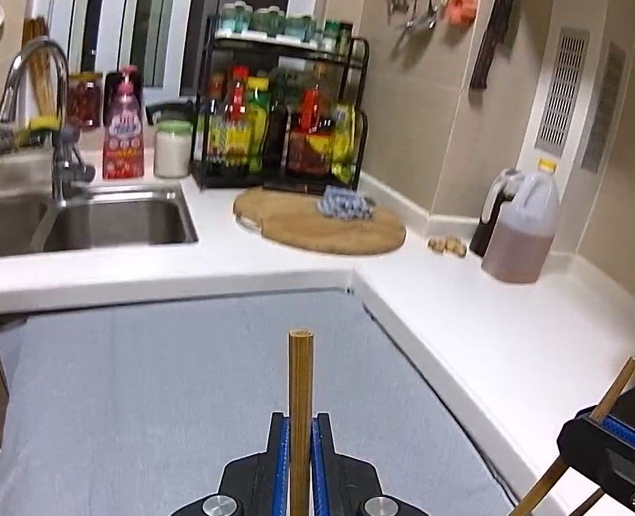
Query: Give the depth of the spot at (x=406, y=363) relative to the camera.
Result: About 54.3 centimetres from the camera.
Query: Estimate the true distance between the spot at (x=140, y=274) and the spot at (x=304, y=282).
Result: About 25.3 centimetres, straight-line.
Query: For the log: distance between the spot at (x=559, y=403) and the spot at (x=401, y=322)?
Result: Straight line: 24.5 centimetres.
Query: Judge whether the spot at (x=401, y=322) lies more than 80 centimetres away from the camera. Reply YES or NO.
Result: NO
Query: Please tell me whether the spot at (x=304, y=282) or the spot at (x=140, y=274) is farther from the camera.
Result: The spot at (x=304, y=282).
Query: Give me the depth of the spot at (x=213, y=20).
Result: Close to 86.5 centimetres.
